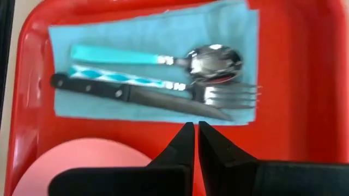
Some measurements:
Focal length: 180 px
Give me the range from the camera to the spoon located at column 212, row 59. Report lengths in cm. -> 18.0
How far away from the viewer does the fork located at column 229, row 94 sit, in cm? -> 17.2
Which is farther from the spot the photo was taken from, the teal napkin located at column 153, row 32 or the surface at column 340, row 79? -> teal napkin located at column 153, row 32
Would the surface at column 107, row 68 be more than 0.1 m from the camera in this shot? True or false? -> True
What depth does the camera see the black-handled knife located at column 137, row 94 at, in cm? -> 19.5
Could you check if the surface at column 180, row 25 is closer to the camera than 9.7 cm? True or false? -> False
